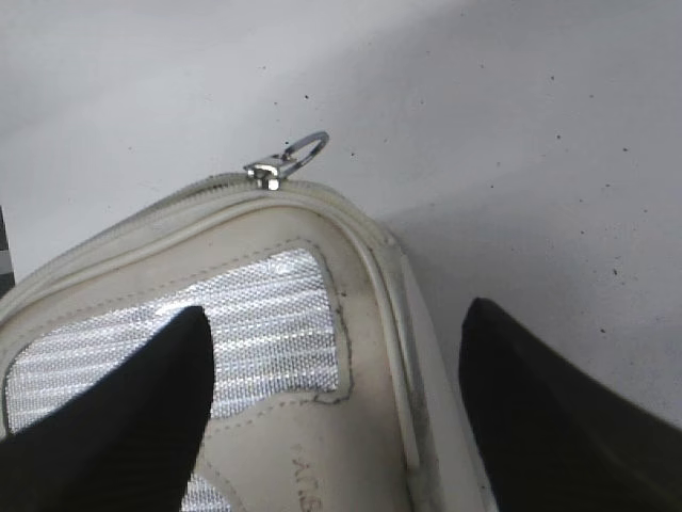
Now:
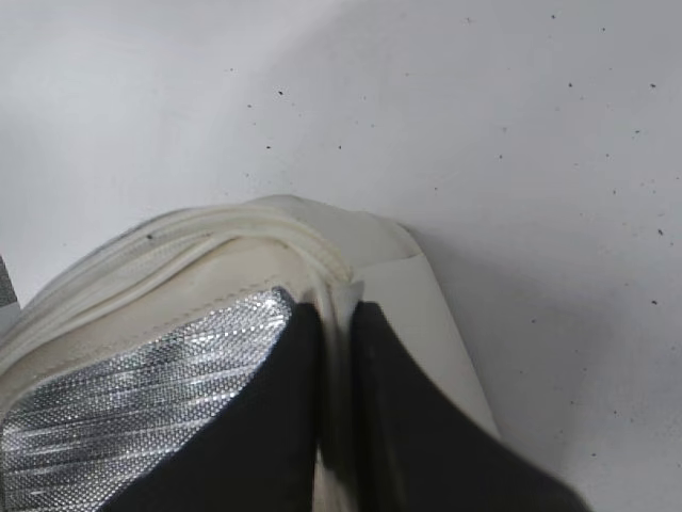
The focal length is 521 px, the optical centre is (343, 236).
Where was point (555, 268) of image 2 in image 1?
[524, 289]
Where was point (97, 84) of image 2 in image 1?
[130, 57]
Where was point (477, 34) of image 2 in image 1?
[488, 80]
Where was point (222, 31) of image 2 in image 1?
[261, 33]
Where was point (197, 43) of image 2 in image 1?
[235, 39]
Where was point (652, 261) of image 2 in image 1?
[605, 295]
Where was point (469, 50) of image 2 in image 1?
[479, 92]
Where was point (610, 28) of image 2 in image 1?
[598, 96]
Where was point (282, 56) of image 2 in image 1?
[313, 65]
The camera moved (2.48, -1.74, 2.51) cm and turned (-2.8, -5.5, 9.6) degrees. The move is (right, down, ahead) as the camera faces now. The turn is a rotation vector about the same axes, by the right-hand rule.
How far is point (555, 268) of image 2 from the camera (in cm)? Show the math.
Match in image 1: (524, 289)
Lens distortion: small
Without the rotation = (524, 289) rotated by (2.8, 5.5, -9.6) degrees = (586, 229)
Disparity in y = 229 - 268 = -39 px
Pixels from centre = 229 - 236 = -7 px
Depth = (focal length · move down - pixels from centre · move ahead) / disparity = (521 · (-1.74) - (-7) · 2.51) / (-39) = (-906.54 - (-17.57)) / (-39) = -888.97 / (-39) = 22.8 cm
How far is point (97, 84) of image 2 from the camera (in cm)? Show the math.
Match in image 1: (130, 57)
Lens distortion: small
Without the rotation = (130, 57) rotated by (2.8, 5.5, -9.6) degrees = (155, 69)
Disparity in x = 155 - 97 = 58 px
Pixels from centre = 155 - 343 = -188 px
Depth = (focal length · move right - pixels from centre · move ahead) / disparity = (521 · 2.48 - (-188) · 2.51) / 58 = (1292.08 - (-471.88)) / 58 = 1763.96 / 58 = 30.4 cm
